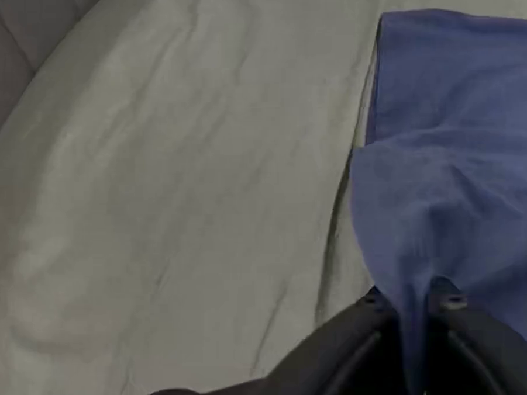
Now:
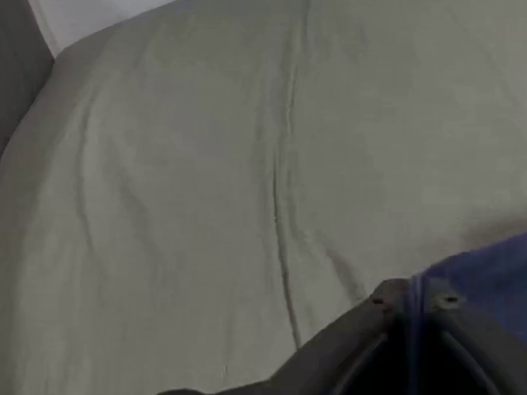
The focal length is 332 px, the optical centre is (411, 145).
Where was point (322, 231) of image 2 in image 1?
[418, 51]
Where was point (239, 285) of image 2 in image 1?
[328, 71]
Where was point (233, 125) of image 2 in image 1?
out of view
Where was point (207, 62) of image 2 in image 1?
out of view
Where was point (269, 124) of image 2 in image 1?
out of view
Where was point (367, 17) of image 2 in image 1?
out of view
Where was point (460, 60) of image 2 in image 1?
out of view
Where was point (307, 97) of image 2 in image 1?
out of view
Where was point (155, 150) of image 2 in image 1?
out of view
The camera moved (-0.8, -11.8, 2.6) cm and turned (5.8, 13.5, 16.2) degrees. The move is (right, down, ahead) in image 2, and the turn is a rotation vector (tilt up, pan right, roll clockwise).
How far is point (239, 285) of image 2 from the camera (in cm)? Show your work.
Match in image 1: (328, 71)
Lens distortion: too large to triangulate
Depth ≈ 22.9 cm
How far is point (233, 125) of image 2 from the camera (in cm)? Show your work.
Match in image 1: out of view, so can't triangulate
Depth ≈ 35.0 cm
